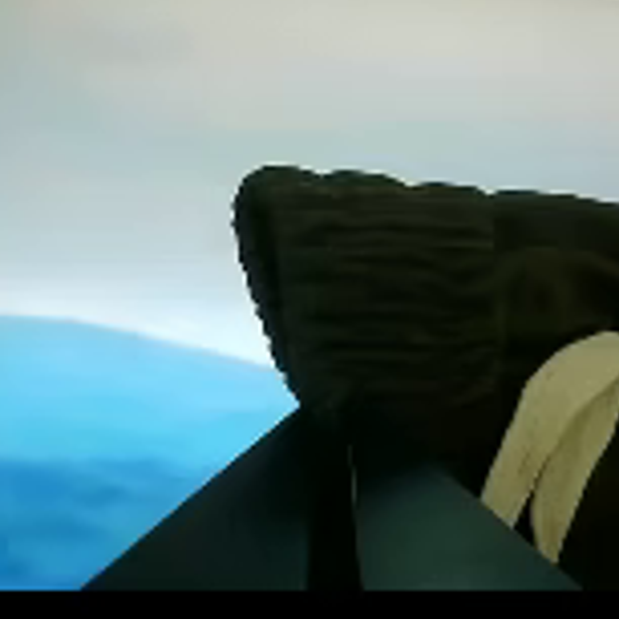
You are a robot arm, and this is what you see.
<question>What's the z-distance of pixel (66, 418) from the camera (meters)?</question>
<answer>0.466 m.</answer>
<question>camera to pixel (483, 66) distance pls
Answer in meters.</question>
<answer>0.630 m.</answer>
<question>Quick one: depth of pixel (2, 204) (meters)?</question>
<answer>0.558 m.</answer>
